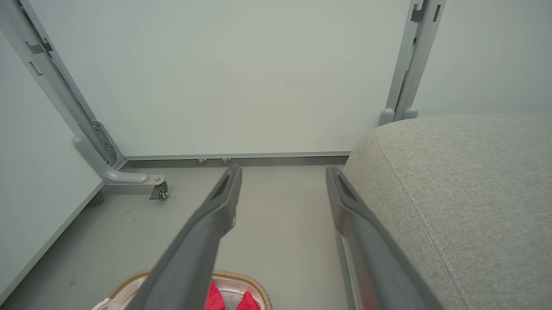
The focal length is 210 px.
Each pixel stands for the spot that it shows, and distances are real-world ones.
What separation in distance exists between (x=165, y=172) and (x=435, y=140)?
2.828 feet

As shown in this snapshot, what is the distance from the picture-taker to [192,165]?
859 mm

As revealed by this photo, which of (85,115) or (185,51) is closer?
(185,51)

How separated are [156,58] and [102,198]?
0.535 metres

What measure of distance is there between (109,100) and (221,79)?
0.382m

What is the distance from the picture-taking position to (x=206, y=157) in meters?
0.789

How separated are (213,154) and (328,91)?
45.3cm

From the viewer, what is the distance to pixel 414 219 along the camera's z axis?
0.787ft

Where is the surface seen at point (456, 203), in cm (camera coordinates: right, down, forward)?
(19.7, 5.4, 22.5)

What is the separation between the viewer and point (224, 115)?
2.212ft

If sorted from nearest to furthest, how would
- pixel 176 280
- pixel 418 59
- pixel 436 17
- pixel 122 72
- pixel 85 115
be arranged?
pixel 176 280 → pixel 436 17 → pixel 418 59 → pixel 122 72 → pixel 85 115

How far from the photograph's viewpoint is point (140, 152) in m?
0.790

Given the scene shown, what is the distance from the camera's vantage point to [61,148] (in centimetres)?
56.5

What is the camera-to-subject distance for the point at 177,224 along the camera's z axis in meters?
0.643

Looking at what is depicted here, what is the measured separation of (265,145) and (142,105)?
0.413 m

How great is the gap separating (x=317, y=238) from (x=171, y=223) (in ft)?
1.446

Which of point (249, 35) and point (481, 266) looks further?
point (249, 35)

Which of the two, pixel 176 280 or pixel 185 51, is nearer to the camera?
pixel 176 280

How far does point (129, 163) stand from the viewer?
906mm

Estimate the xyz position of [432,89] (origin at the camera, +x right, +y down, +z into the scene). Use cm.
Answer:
(44.1, -18.4, 58.5)

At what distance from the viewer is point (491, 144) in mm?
275

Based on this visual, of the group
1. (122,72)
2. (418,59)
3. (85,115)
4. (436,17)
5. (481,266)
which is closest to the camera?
(481,266)

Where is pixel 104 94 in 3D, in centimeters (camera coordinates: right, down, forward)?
(-53.9, -19.0, 65.0)
